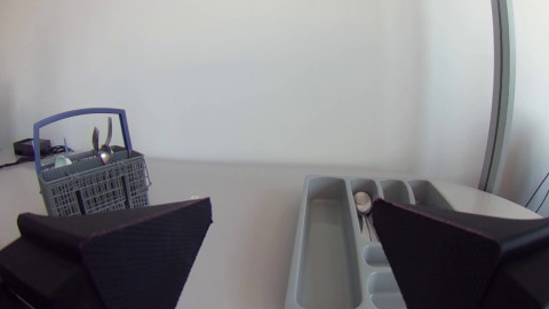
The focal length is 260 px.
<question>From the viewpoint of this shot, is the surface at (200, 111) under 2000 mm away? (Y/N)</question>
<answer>Y</answer>
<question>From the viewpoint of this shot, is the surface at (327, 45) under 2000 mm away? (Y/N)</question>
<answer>Y</answer>
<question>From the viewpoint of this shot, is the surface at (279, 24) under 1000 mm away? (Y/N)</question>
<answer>Y</answer>
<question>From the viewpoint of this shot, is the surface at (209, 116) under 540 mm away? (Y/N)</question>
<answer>N</answer>
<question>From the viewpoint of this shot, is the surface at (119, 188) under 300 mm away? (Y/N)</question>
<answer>N</answer>
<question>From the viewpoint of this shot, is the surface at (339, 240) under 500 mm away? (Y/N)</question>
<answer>Y</answer>
